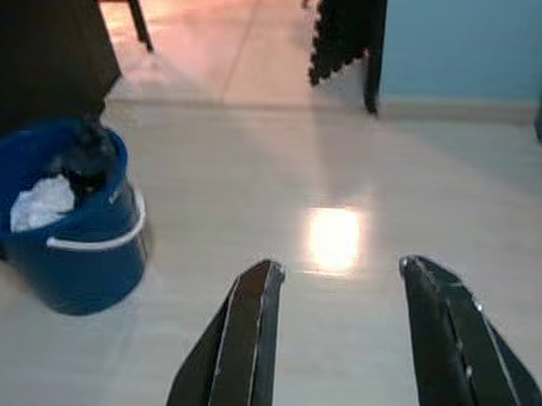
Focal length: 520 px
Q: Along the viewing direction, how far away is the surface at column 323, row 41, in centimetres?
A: I'd say 140.2 cm.
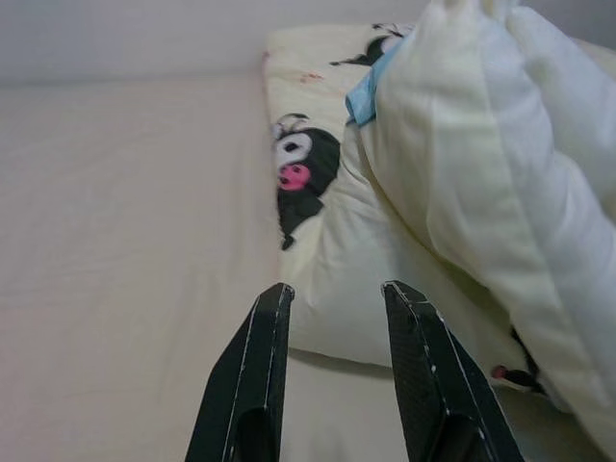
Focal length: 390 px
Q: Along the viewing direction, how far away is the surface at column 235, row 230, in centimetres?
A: I'd say 48.5 cm.
